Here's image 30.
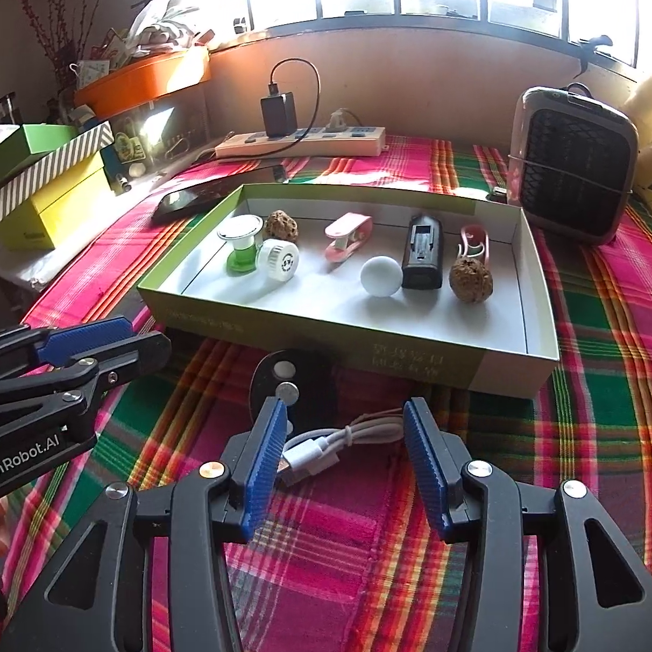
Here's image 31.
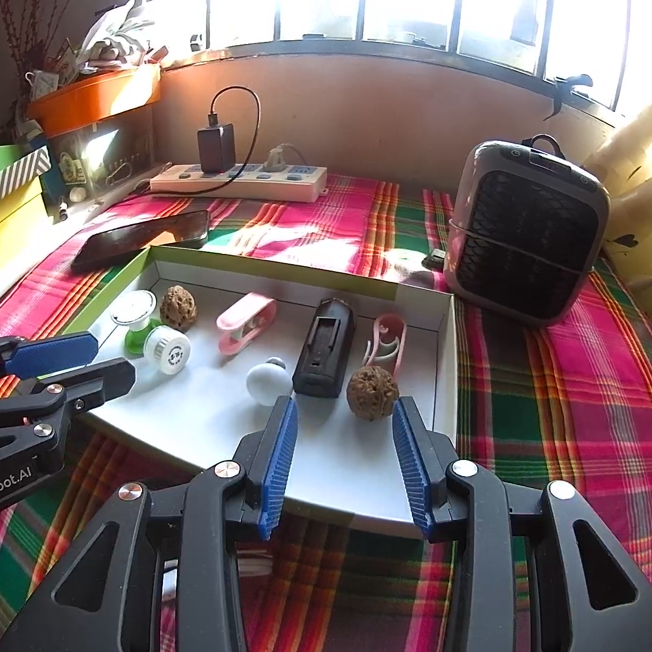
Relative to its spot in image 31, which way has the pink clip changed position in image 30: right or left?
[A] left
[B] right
B
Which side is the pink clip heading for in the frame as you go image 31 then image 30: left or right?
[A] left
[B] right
B
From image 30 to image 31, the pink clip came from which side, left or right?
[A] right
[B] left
A
